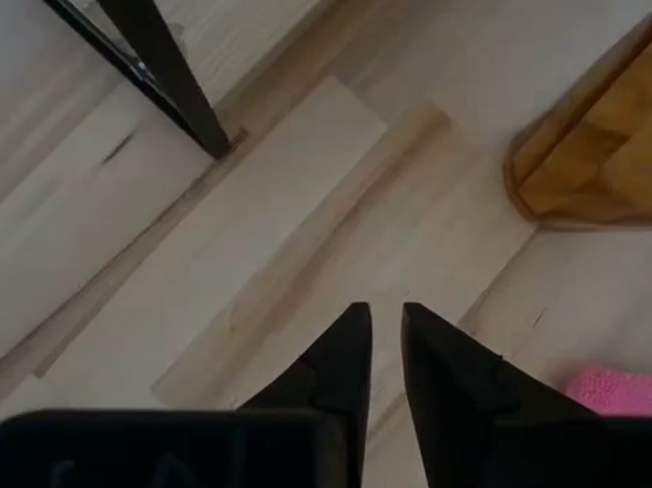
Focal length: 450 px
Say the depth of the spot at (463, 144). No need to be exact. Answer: 23cm
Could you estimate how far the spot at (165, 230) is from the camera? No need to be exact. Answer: 22cm
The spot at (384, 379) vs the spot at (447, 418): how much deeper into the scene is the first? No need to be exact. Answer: 15cm
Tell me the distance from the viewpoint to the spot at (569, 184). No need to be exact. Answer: 18cm
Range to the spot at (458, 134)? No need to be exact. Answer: 23cm
